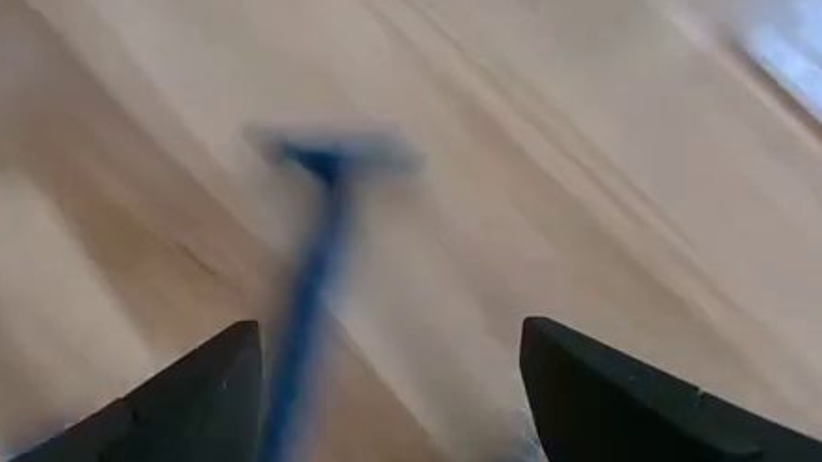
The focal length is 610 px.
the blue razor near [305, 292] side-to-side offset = left 2.0 centimetres
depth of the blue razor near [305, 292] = 15.9 centimetres
